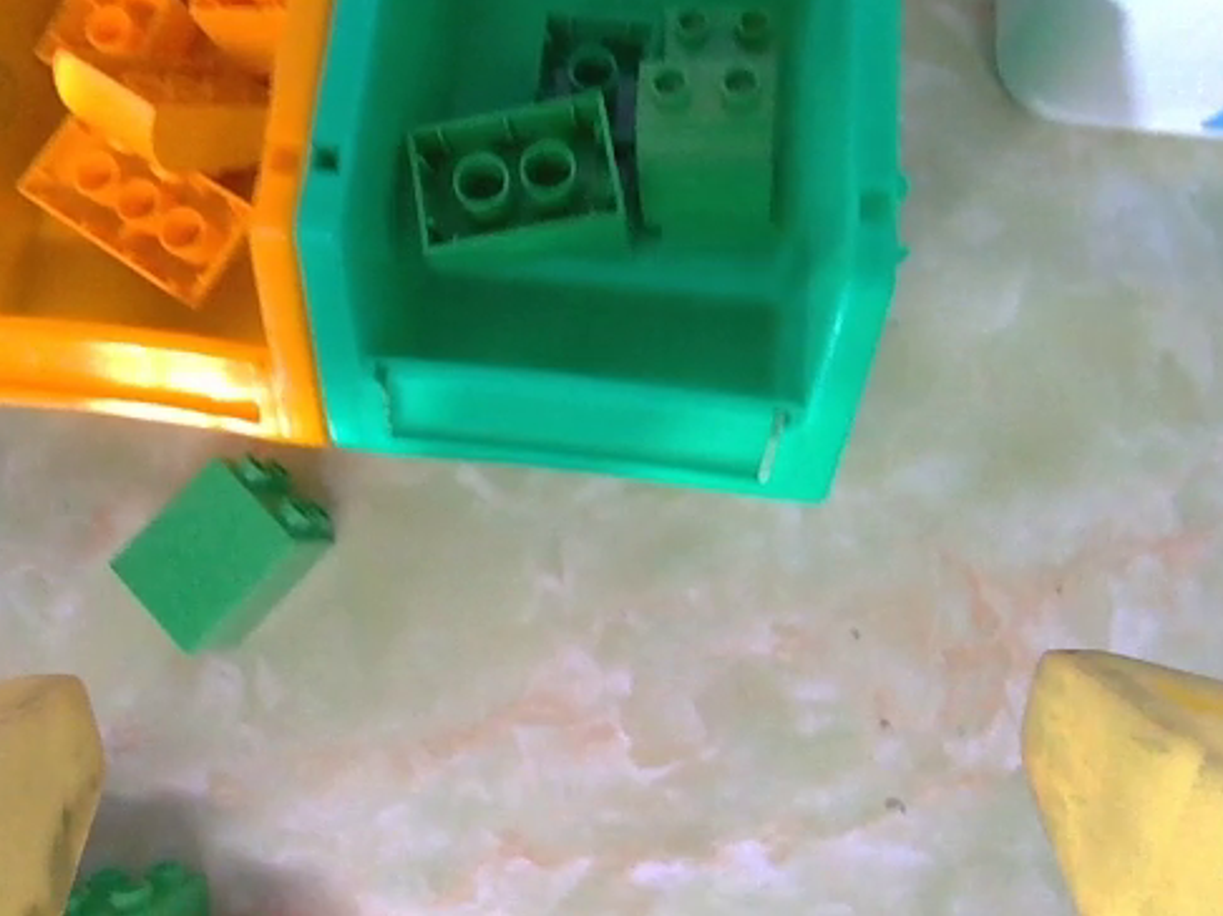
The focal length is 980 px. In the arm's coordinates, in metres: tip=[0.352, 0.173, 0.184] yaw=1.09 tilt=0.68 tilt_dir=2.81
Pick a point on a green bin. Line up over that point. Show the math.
Green bin: at (585, 413)
Where the gripper would land: (639, 621)
Offset right in the picture ≈ -0.008 m
Offset up in the picture ≈ 0.049 m
Picture right, in the arm's axes = (cos(yaw), sin(yaw)) = (cos(1.09), sin(1.09)) = (0.462, 0.887)
Picture up, in the arm's axes = (-sin(yaw), cos(yaw)) = (-0.887, 0.462)
Move = offset right * picture right + offset up * picture up = -0.008 * (0.462, 0.887) + 0.049 * (-0.887, 0.462) = (-0.047, 0.016) m
Target = tip + move = (0.352, 0.173) + (-0.047, 0.016) = (0.305, 0.189) m
Distance to move = sqrt((-0.047)^2 + 0.016^2) = 0.050 m
Lined up before the move (within 0.02 m)? 0.050 >= 0.02, so no
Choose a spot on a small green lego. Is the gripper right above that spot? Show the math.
Small green lego: at (220, 549)
Where the gripper would land: (639, 621)
Offset right in the picture ≈ -0.100 m
Offset up in the picture ≈ 0.021 m
Picture right, in the arm's axes = (cos(yaw), sin(yaw)) = (cos(1.09), sin(1.09)) = (0.462, 0.887)
Picture up, in the arm's axes = (-sin(yaw), cos(yaw)) = (-0.887, 0.462)
Move = offset right * picture right + offset up * picture up = -0.100 * (0.462, 0.887) + 0.021 * (-0.887, 0.462) = (-0.065, -0.079) m
Target = tip + move = (0.352, 0.173) + (-0.065, -0.079) = (0.287, 0.094) m
Distance to move = sqrt((-0.065)^2 + (-0.079)^2) = 0.102 m
Lined up (within 0.02 m)? 0.102 >= 0.02, so no
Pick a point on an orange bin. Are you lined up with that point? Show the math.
Orange bin: at (81, 368)
Where the gripper would land: (639, 621)
Offset right in the picture ≈ -0.134 m
Offset up in the picture ≈ 0.066 m
Picture right, in the arm's axes = (cos(yaw), sin(yaw)) = (cos(1.09), sin(1.09)) = (0.462, 0.887)
Picture up, in the arm's axes = (-sin(yaw), cos(yaw)) = (-0.887, 0.462)
Move = offset right * picture right + offset up * picture up = -0.134 * (0.462, 0.887) + 0.066 * (-0.887, 0.462) = (-0.120, -0.088) m
Target = tip + move = (0.352, 0.173) + (-0.120, -0.088) = (0.232, 0.085) m
Distance to move = sqrt((-0.120)^2 + (-0.088)^2) = 0.149 m
Lined up (within 0.02 m)? 0.149 >= 0.02, so no
